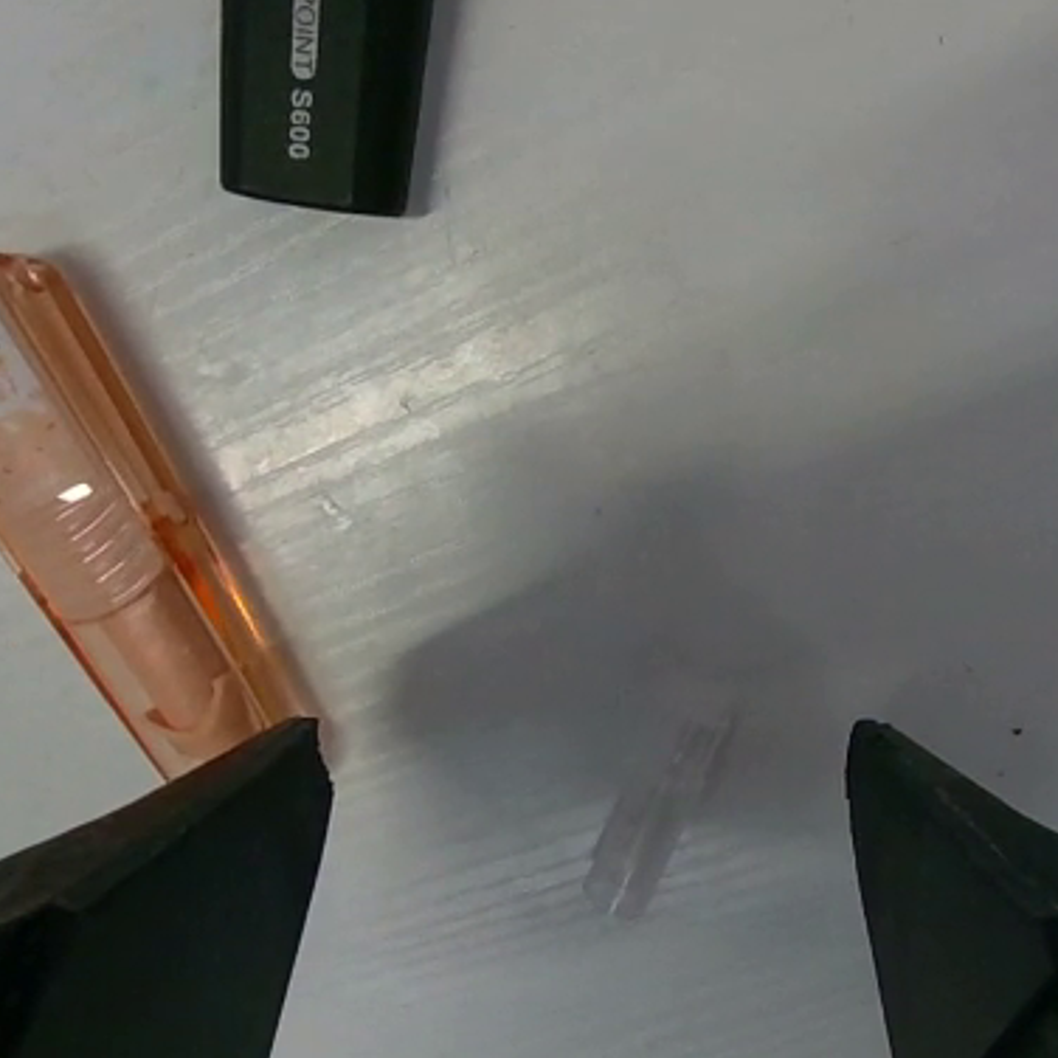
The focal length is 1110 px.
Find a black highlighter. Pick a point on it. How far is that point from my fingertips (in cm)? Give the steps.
Where the fingertips would meet: at (583, 753), depth ≈ 14.9 cm
Black highlighter: at (327, 71), depth ≈ 13.0 cm
Ahead = object depth − fingertip depth = 13.0 − 14.9 = -1.9 cm
Right of the fingertips ≈ -3.0 cm
Down from the fingertips ≈ -8.3 cm
Straight-line distance = √(ahead² + right² + down²) = √((-1.9)² + (-3.0)² + (-8.3)²) = 9.0 cm
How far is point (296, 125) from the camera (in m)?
0.132
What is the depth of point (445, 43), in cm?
13.9
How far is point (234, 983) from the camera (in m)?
0.115
